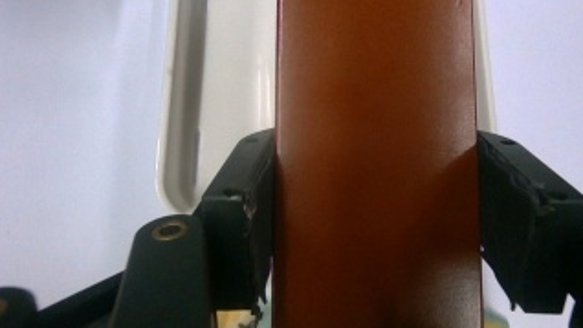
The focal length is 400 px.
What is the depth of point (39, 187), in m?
0.230
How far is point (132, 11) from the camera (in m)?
0.258
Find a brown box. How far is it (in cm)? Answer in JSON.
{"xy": [376, 132], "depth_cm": 8.4}
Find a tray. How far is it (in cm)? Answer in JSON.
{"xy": [187, 87], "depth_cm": 25.1}
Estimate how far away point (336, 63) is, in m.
0.087
